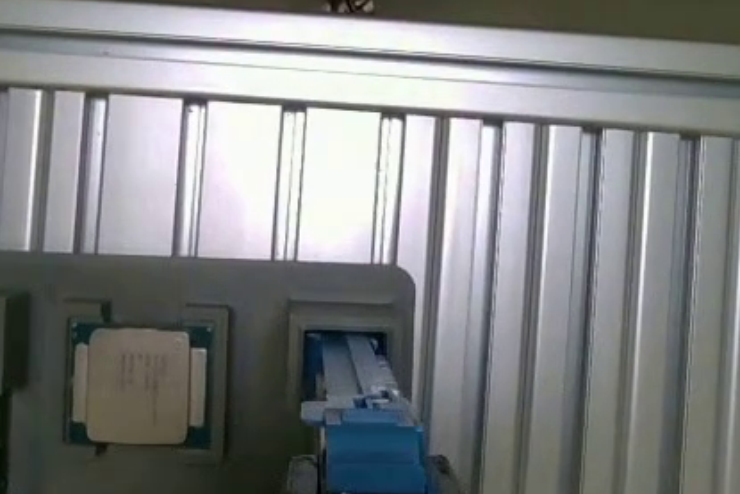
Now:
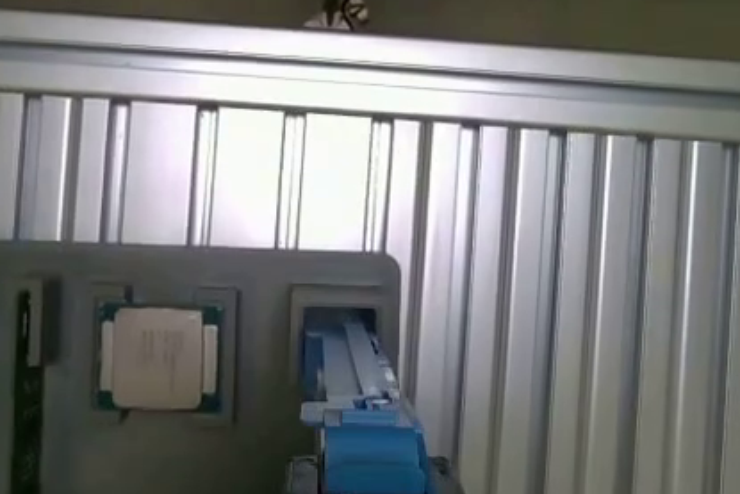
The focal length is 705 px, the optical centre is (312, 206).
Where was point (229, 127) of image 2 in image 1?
[219, 124]
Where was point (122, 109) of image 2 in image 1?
[99, 104]
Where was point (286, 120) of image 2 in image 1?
[284, 115]
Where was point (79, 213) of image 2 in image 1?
[50, 219]
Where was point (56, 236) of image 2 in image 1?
[24, 245]
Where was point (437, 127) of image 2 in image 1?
[455, 123]
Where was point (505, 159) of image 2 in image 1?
[532, 159]
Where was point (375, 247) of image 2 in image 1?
[384, 258]
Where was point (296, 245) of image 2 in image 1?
[296, 256]
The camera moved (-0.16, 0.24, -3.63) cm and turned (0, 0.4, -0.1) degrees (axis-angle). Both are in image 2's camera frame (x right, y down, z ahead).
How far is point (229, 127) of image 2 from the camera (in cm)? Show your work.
Match in image 1: (219, 124)
Lens distortion: small
Without the rotation = (219, 124) rotated by (0, -0.4, 0.1) degrees = (214, 124)
Shift in x = 214 - 229 = -15 px
Pixels from centre = 214 - 312 = -98 px
Depth = (focal length * move right - pixels from centre * move ahead) / shift = (705 * (-0.16) - (-98) * (-3.63)) / (-15) = (-112.8 - 355.74) / (-15) = -468.54 / (-15) = 31.2 cm
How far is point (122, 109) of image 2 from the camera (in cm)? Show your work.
Match in image 1: (99, 104)
Lens distortion: small
Without the rotation = (99, 104) rotated by (0, -0.4, 0.1) degrees = (94, 103)
Shift in x = 94 - 122 = -28 px
Pixels from centre = 94 - 312 = -218 px
Depth = (focal length * move right - pixels from centre * move ahead) / shift = (705 * (-0.16) - (-218) * (-3.63)) / (-28) = (-112.8 - 791.34) / (-28) = -904.14 / (-28) = 32.3 cm
